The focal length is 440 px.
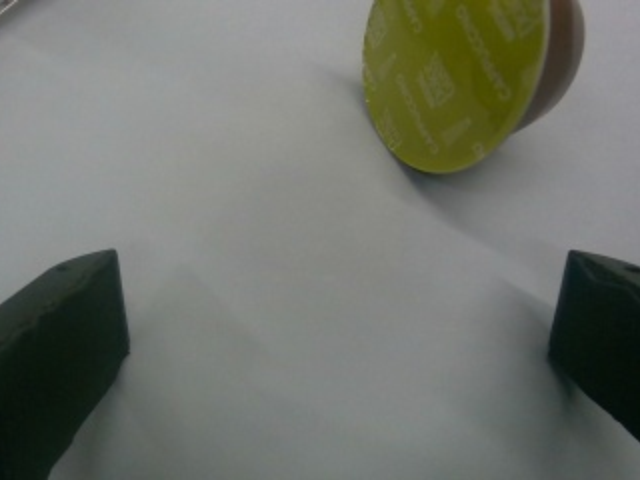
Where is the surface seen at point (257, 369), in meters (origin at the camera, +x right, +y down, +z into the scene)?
(-0.014, 0.029, 0.095)

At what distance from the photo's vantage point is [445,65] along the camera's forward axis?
0.103m

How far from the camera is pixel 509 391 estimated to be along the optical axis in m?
0.096

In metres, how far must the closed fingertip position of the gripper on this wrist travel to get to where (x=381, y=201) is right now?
0.023

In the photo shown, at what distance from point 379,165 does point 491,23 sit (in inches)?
1.69

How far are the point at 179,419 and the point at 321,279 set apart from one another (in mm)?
44

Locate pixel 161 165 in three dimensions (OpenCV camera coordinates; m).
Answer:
(-0.044, -0.021, 0.118)

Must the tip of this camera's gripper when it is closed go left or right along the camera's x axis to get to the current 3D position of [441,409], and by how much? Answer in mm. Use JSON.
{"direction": "right", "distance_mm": 22}

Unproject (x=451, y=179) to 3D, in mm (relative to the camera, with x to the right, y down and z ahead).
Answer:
(36, -17, 121)

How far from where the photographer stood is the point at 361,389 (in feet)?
0.310

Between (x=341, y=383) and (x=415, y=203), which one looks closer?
(x=341, y=383)

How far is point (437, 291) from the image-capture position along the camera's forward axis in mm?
106

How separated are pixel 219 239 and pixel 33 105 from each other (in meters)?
0.075

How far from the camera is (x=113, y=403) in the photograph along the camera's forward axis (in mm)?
90

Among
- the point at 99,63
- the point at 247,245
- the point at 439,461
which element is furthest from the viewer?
the point at 99,63

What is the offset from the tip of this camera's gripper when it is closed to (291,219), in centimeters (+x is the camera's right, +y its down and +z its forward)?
(-1.1, -1.4, 0.0)

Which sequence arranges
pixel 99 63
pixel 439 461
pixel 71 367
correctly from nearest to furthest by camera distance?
1. pixel 71 367
2. pixel 439 461
3. pixel 99 63

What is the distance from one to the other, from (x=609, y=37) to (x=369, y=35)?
9.0cm

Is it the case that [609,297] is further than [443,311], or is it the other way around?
[443,311]

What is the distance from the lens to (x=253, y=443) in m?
0.089

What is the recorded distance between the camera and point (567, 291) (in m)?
0.083

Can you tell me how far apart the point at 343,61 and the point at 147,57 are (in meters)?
0.063

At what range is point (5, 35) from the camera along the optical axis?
0.139 m

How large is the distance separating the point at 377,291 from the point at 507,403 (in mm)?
36

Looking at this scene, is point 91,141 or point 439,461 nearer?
point 439,461

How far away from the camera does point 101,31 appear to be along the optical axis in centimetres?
14.1

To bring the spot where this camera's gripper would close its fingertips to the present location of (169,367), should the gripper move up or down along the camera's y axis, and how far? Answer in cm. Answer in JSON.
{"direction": "down", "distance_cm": 2.0}
